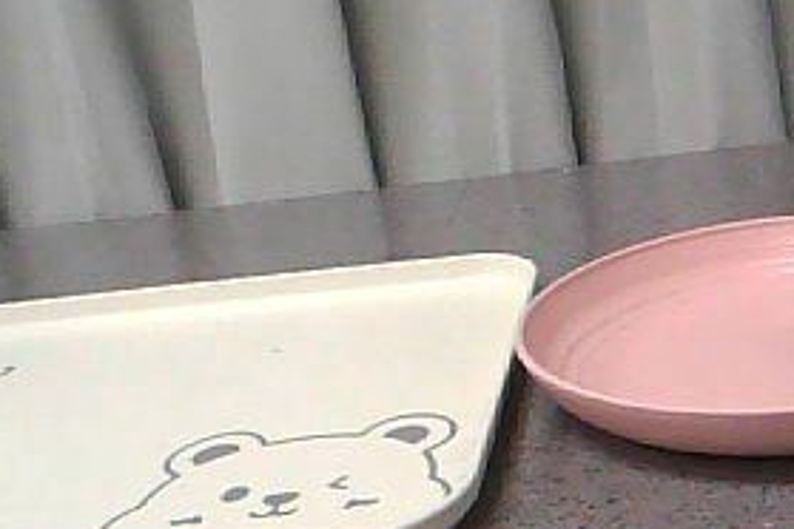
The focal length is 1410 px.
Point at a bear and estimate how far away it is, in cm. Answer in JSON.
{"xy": [243, 484], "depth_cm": 47.7}
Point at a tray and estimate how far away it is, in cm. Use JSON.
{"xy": [274, 425], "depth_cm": 52.1}
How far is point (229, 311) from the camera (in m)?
0.654
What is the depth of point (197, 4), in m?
0.847
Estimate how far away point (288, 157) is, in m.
0.878
